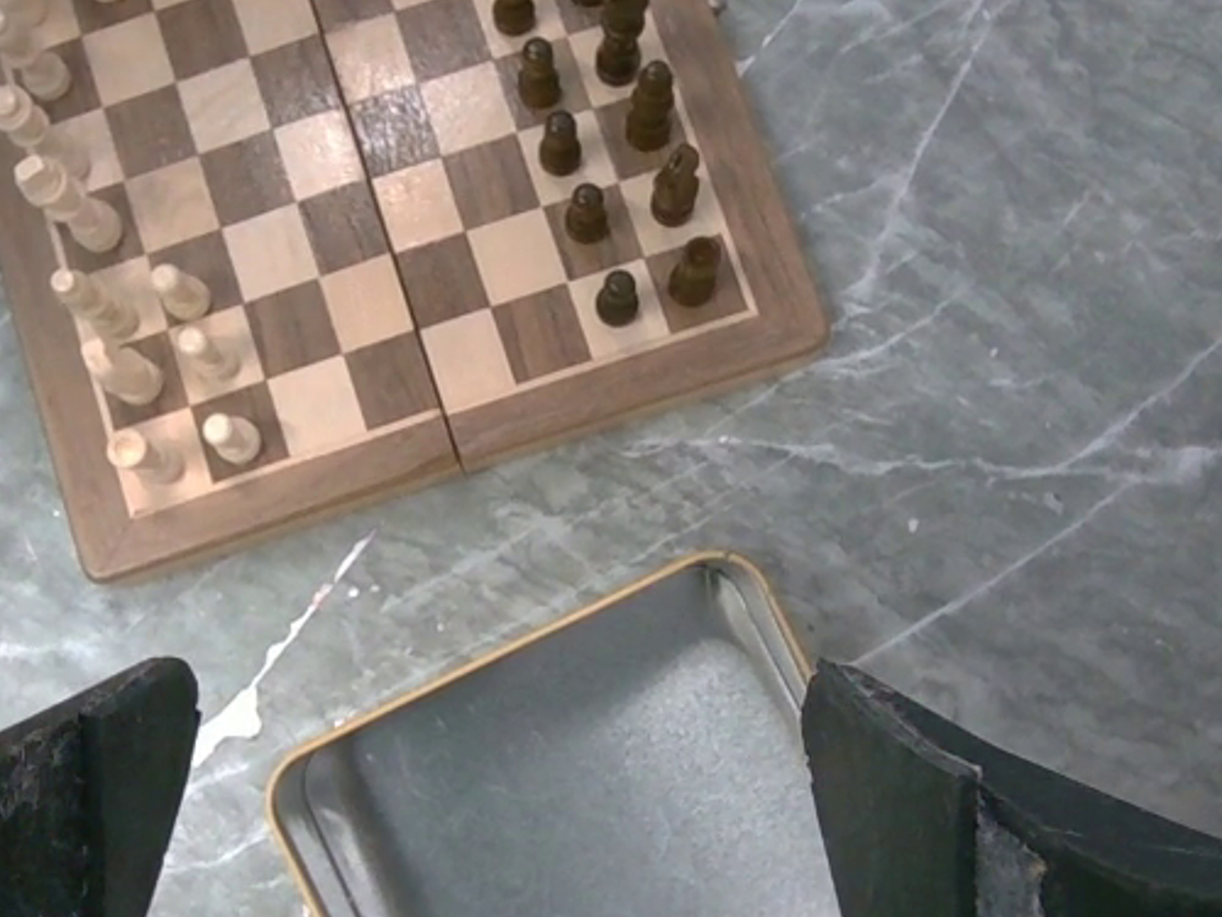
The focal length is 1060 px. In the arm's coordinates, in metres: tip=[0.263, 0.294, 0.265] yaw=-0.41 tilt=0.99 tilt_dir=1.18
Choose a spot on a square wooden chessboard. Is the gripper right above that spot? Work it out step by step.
Square wooden chessboard: at (292, 113)
Going straight down, the gripper lands at: (543, 677)
Error right in the picture ≈ -0.094 m
Error up in the picture ≈ 0.211 m
Picture right, in the arm's axes = (cos(yaw), sin(yaw)) = (cos(-0.41), sin(-0.41)) = (0.917, -0.399)
Picture up, in the arm's axes = (-sin(yaw), cos(yaw)) = (0.399, 0.917)
Move = error right · picture right + error up · picture up = -0.094 · (0.917, -0.399) + 0.211 · (0.399, 0.917) = (-0.002, 0.231) m
Target = tip + move = (0.263, 0.294) + (-0.002, 0.231) = (0.261, 0.525) m
Distance to move = √((-0.002)² + 0.231²) = 0.231 m
Lined up (within 0.02 m)? 0.231 ≥ 0.02, so no
